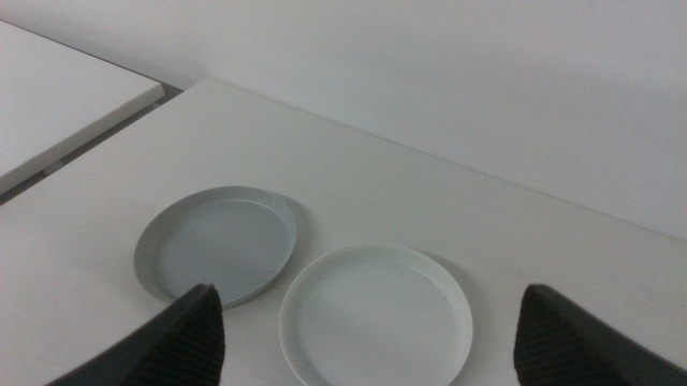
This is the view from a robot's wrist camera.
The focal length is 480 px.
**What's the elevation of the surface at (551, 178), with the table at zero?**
2.9 centimetres

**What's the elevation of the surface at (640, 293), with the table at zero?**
0.0 centimetres

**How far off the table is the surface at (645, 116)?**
14.2 centimetres

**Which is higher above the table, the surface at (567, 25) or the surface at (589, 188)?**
the surface at (567, 25)

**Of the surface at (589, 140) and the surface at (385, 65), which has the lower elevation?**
the surface at (589, 140)

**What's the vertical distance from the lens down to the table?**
43.0 centimetres

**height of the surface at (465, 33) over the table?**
18.9 centimetres

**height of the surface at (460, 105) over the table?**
9.5 centimetres

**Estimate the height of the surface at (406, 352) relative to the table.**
0.0 centimetres

